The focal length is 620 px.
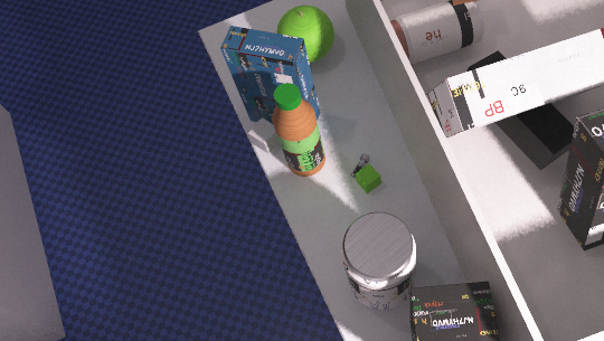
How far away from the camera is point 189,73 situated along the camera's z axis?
81.61 inches

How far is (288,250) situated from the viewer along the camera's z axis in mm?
1735

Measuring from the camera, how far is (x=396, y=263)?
2.116ft

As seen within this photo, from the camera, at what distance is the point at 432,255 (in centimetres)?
76.3

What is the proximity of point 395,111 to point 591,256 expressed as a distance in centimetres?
31.0

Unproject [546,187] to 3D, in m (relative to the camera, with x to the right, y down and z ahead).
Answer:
(0.314, 0.022, 0.778)

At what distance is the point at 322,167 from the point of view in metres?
0.84

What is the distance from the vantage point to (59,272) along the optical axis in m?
1.81

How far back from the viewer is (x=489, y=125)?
2.727 ft

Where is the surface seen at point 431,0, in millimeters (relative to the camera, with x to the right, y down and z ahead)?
(200, -263, 947)

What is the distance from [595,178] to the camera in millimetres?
629

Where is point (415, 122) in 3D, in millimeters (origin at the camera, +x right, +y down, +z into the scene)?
(135, -57, 732)

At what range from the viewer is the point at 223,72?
943 millimetres
